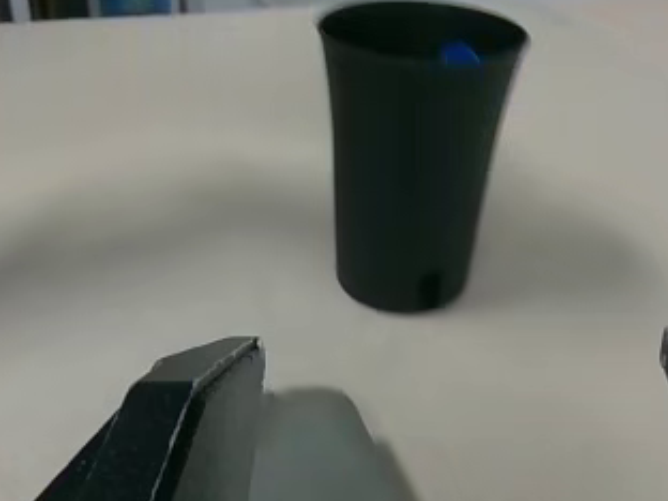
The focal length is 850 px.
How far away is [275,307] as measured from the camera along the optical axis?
13.59 inches

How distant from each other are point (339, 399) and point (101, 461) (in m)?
0.22

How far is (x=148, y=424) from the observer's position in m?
0.07

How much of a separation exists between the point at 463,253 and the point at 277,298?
3.10 inches

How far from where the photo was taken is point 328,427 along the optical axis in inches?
10.86

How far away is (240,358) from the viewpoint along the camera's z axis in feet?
0.30

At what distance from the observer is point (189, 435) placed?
72 mm

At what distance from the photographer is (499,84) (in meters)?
0.30

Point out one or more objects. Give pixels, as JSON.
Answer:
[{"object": "cup", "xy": [420, 155]}]

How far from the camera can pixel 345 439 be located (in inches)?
10.67

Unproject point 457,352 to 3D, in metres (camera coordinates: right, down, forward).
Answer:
(0.048, 0.040, 0.325)

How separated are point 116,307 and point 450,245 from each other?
13.6cm

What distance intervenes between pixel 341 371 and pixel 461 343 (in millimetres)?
51

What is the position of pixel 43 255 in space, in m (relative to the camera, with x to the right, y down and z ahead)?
(-0.126, 0.003, 0.371)

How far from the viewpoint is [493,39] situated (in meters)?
0.34
